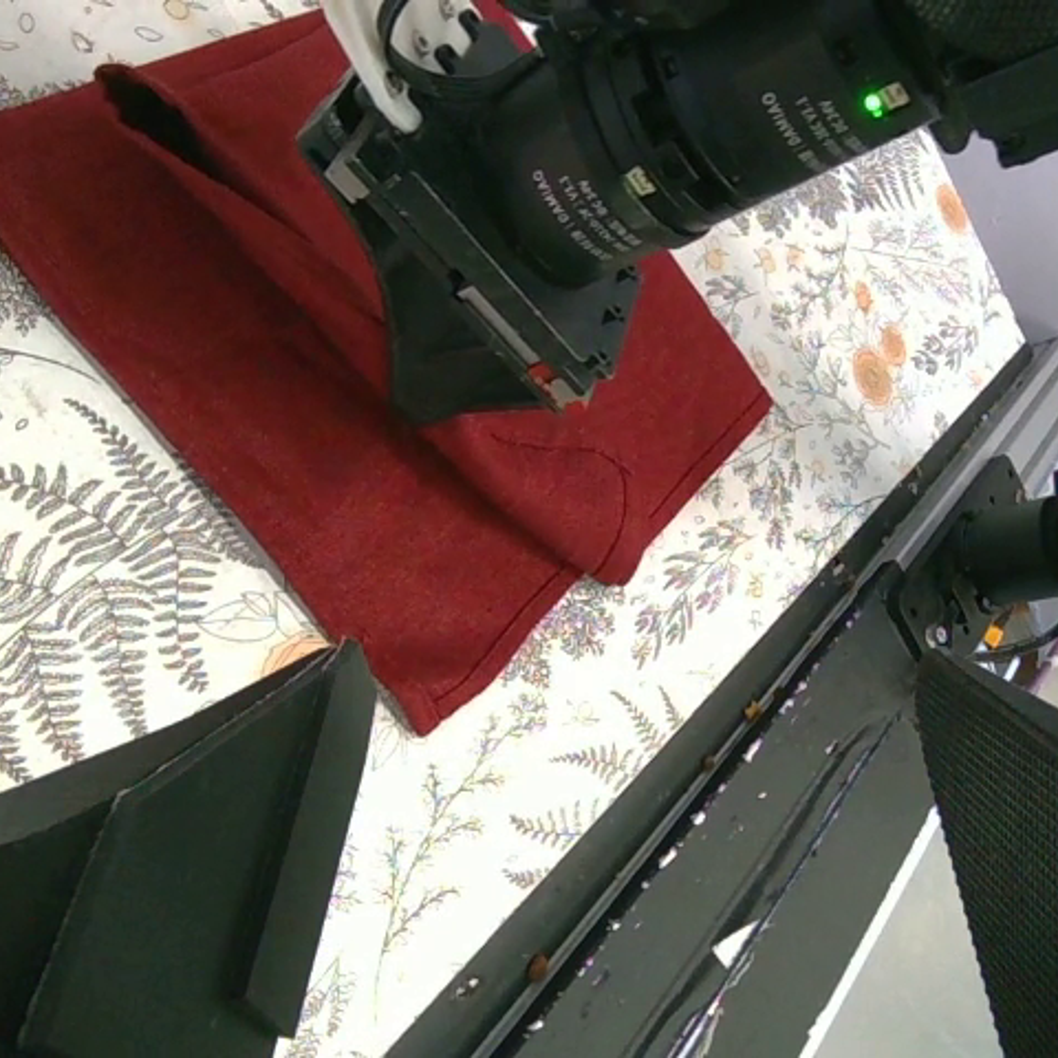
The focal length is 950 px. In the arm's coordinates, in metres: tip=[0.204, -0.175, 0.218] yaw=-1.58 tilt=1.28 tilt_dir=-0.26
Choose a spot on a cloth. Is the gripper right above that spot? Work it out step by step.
Cloth: pixel (135, 181)
Spot straight below the gripper: (218, 751)
Error right in the image ≈ -0.056 m
Error up in the image ≈ 0.183 m
Image right, in the arm's axes = (cos(yaw), sin(yaw)) = (cos(-1.58), sin(-1.58)) = (-0.009, -1.000)
Image up, in the arm's axes = (-sin(yaw), cos(yaw)) = (1.000, -0.009)
Move = error right × image right + error up × image up = -0.056 × (-0.009, -1.000) + 0.183 × (1.000, -0.009) = (0.184, 0.054) m
New position = tip + move = (0.204, -0.175) + (0.184, 0.054) = (0.388, -0.121) m
Length of the move = √(0.184² + 0.054²) = 0.192 m
Lined up (within 0.02 m)? 0.192 ≥ 0.02, so no
